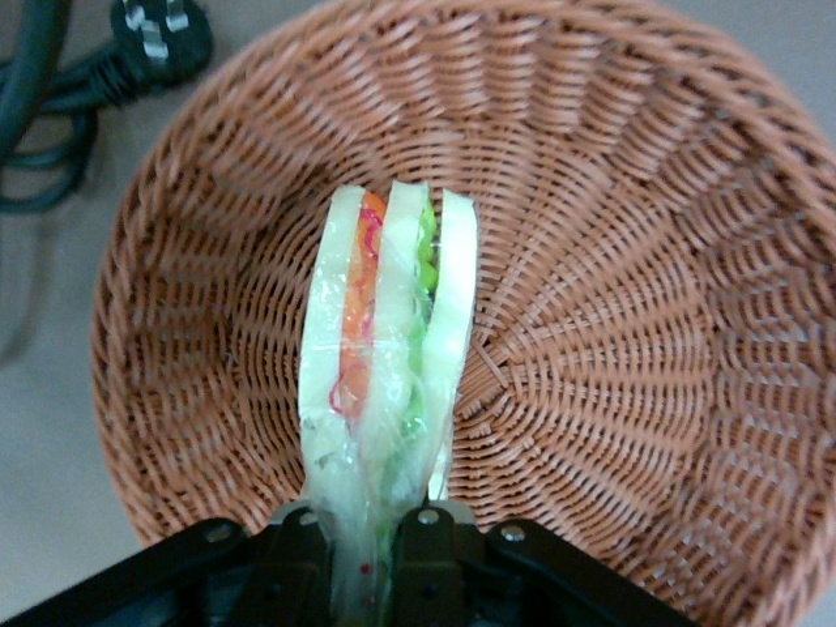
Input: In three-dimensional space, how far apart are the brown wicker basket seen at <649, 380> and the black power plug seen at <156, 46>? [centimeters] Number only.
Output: 24.8
